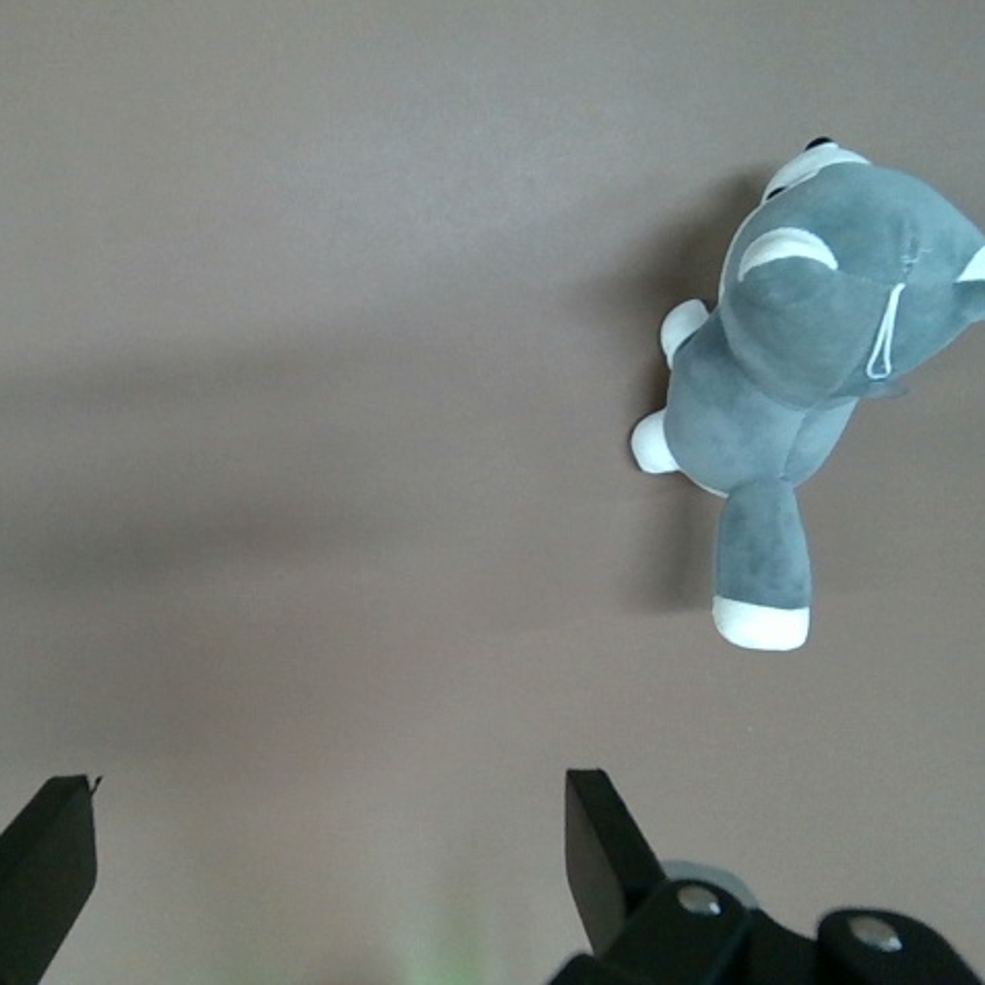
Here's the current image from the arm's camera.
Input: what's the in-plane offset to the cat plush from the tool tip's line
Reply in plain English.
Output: About 22.9 centimetres to the right and 13.6 centimetres up.
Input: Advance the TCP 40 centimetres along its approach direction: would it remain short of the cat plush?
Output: no
